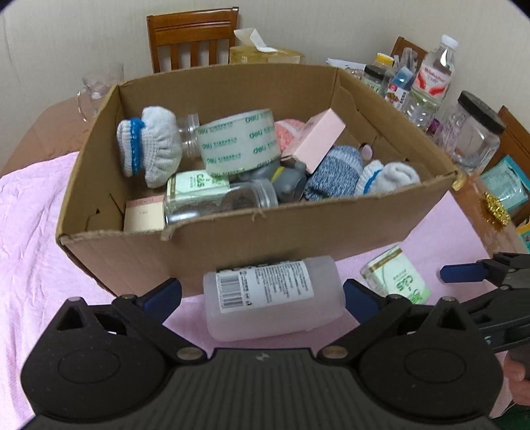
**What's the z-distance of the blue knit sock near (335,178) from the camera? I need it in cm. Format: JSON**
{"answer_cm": 24.0}

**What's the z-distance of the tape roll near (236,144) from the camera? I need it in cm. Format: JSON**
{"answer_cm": 21.0}

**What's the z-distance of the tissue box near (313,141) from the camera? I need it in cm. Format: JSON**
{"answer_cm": 24.0}

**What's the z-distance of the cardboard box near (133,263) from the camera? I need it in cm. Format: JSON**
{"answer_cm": 12.0}

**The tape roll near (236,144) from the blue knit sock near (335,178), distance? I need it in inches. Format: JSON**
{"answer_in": 4.1}

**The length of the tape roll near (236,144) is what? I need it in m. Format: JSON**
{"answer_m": 0.074}

